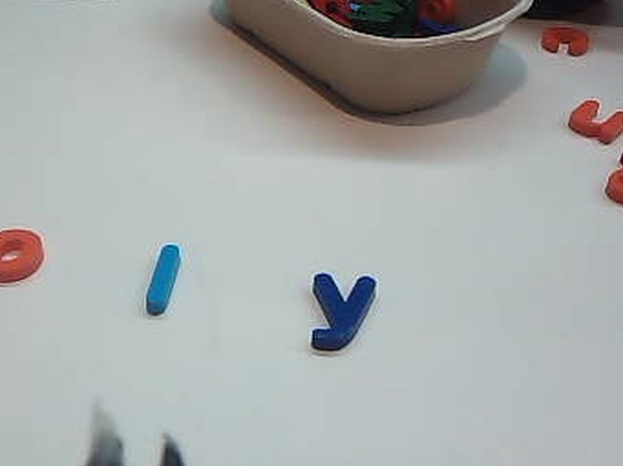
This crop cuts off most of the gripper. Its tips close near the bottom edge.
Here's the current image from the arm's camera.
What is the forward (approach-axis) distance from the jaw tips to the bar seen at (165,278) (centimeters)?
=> About 17.1 cm
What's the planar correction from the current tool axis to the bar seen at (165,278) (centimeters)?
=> 1.4 cm to the left, then 12.2 cm down
